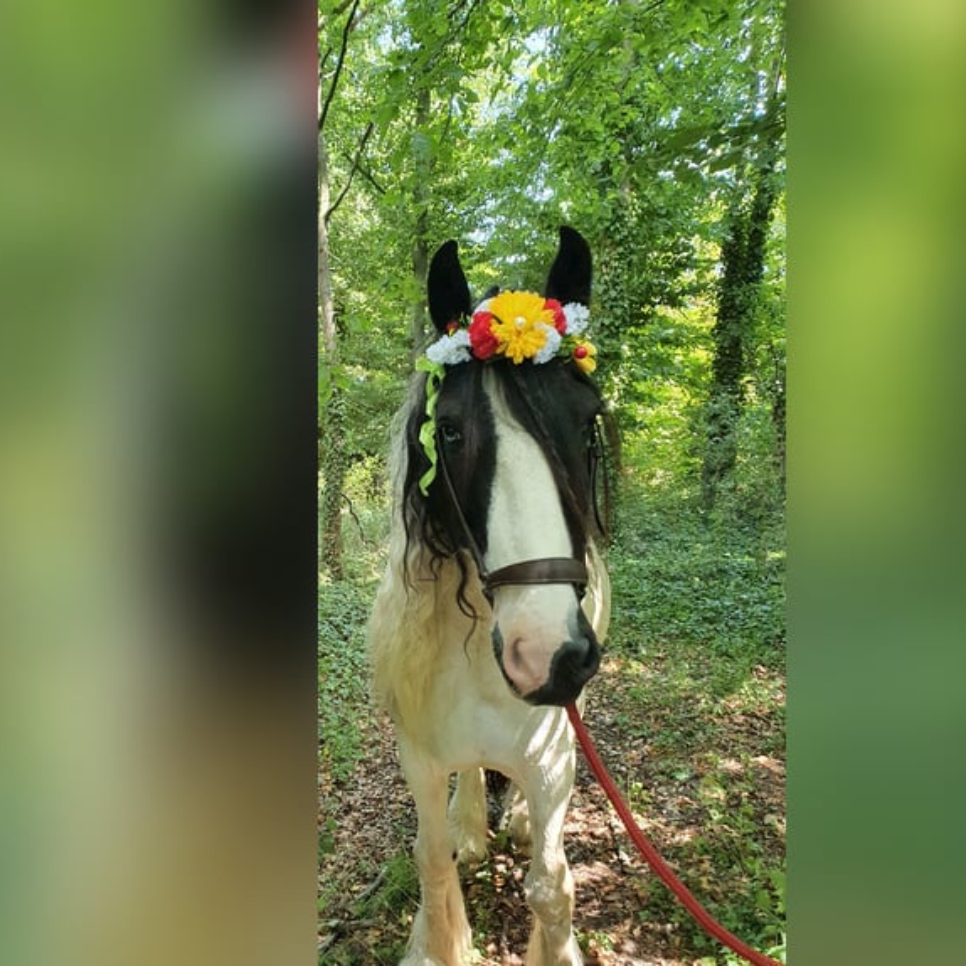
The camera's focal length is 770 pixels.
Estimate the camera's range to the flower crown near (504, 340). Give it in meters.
Approximately 1.48 metres.
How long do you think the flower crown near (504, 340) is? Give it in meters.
Approximately 0.40 metres.
